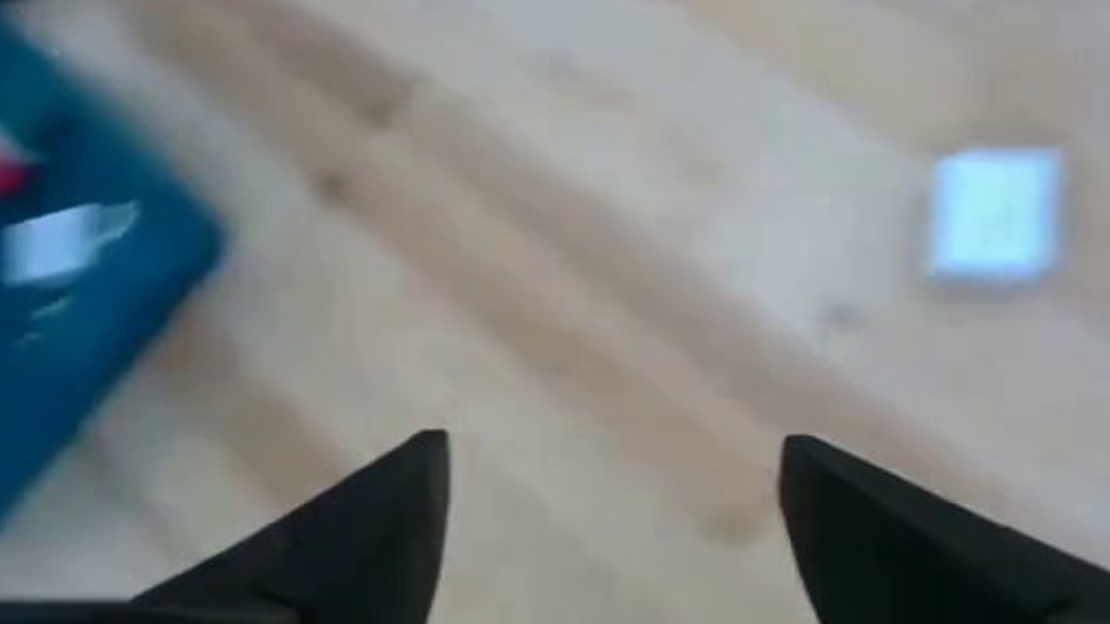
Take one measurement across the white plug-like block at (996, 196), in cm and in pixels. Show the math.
Physical size: about 4.9 cm
Endpoints: (996, 149), (996, 281)
Size in pixels = 281 - 149 = 132 px
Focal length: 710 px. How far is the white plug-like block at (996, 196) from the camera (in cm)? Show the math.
Distance = focal length * physical size / size in pixels = 710 * 4.9 / 132 = 26.4 cm
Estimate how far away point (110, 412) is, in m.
0.385
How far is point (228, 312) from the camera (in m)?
0.375
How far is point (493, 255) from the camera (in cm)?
34.0
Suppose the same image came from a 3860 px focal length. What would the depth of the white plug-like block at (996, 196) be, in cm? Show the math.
Distance = focal length * physical size / size in pixels = 3860 * 4.9 / 132 = 143.3 cm
